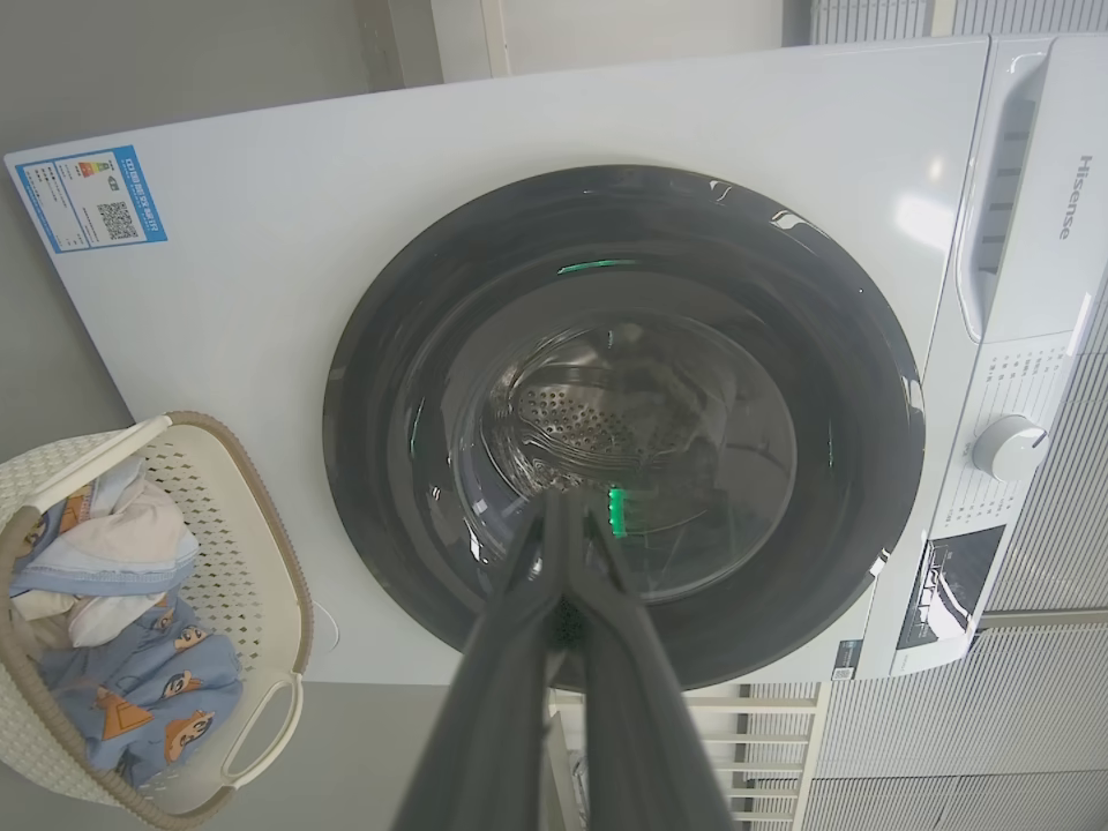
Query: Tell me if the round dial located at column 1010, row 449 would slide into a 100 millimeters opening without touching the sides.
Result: yes
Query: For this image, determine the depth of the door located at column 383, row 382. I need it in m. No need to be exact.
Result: 0.44 meters
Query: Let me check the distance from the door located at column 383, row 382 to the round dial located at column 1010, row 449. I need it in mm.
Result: 505 millimeters
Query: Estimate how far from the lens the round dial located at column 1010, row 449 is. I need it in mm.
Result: 459 millimeters
